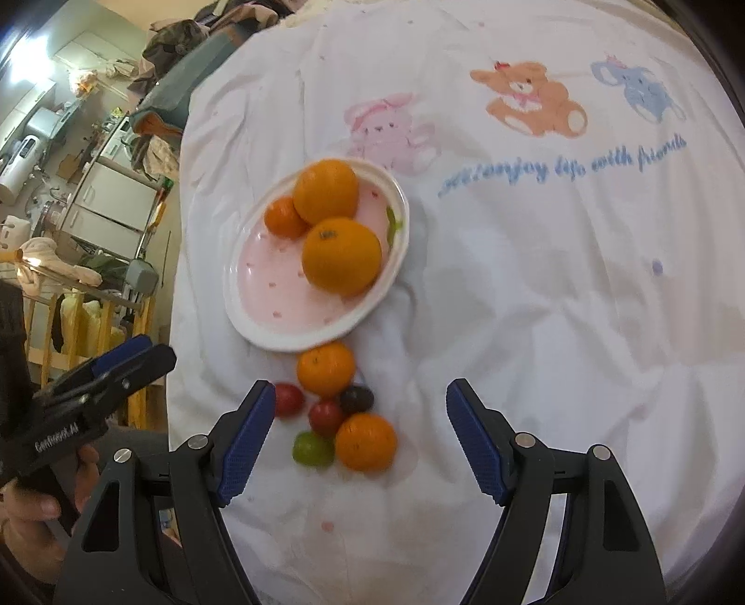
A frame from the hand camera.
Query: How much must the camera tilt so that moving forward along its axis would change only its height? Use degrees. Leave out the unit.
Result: 27
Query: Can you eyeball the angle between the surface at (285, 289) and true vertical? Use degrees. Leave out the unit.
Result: 83
